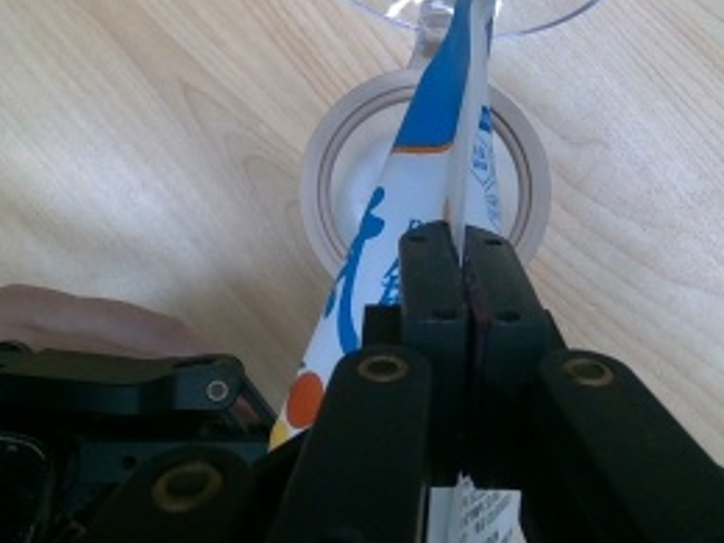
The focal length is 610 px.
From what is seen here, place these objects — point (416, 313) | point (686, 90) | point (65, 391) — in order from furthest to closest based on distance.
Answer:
point (686, 90), point (65, 391), point (416, 313)

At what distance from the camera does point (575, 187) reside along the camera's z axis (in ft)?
0.899

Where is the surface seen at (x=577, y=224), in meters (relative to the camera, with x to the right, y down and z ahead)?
(0.100, -0.022, 0.274)

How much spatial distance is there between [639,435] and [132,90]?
0.288 meters

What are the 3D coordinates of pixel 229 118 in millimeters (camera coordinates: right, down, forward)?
(-62, -72, 288)

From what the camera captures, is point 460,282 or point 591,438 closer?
point 591,438

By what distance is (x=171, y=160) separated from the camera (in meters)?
0.290

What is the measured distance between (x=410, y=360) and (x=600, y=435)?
0.024 m

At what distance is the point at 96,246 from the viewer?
294mm

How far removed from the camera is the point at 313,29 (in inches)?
11.19

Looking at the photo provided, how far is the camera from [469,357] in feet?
0.272

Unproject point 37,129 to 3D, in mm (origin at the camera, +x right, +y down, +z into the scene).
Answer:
(-154, -68, 296)

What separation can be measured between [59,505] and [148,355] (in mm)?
52

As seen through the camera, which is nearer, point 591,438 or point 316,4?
point 591,438

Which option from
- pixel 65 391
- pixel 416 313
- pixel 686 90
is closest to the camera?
pixel 416 313

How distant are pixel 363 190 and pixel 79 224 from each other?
0.166m

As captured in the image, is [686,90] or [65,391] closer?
[65,391]

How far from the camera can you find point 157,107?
291 mm

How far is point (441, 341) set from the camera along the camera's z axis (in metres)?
0.081

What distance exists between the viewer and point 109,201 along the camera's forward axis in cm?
29.3

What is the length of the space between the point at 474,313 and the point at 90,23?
28.4 centimetres

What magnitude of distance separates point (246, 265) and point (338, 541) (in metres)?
0.244

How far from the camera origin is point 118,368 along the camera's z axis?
0.148 m
